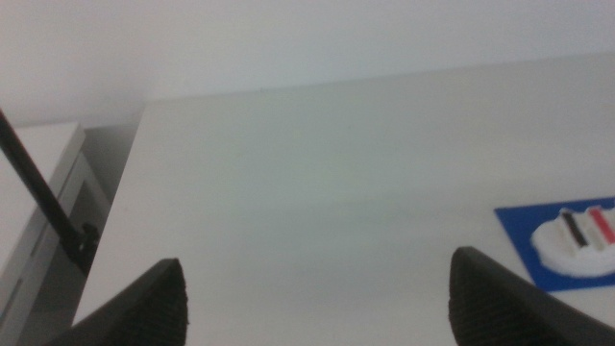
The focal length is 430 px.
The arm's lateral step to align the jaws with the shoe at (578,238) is 219 millimeters to the right.
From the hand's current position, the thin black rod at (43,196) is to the left.
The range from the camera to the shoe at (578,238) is 359 millimeters.
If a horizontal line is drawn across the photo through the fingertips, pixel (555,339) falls below it.
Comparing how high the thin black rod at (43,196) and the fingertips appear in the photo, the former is higher.
